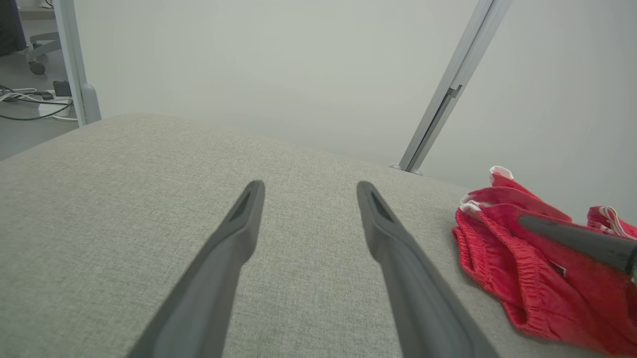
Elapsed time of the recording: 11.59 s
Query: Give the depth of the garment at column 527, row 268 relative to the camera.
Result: about 20.5 centimetres
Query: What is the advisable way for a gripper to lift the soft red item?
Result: Gently pinch a fold
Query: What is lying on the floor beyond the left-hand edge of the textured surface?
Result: Cables
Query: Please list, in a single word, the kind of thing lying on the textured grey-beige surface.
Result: Clothing
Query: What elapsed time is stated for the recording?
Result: 11.59 s
